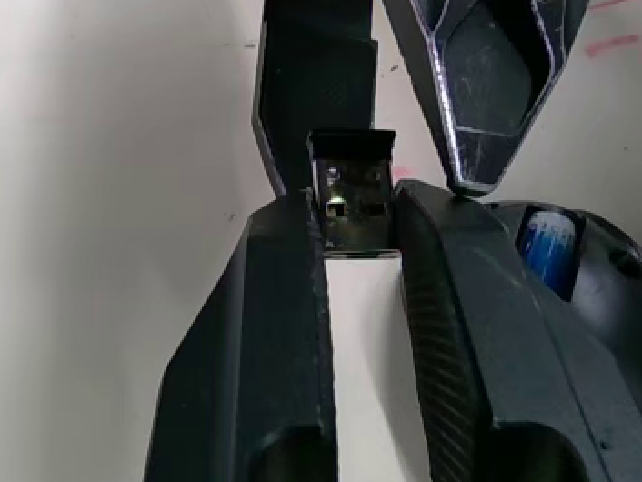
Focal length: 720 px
What's the range from the camera to the receiver located at (355, 200)?
I'd say 3.8 in.
How long is the receiver located at (355, 200) please?
Looks like 0.7 in.
The receiver located at (355, 200) — how wide is it in reality?
Looks like 0.4 in.
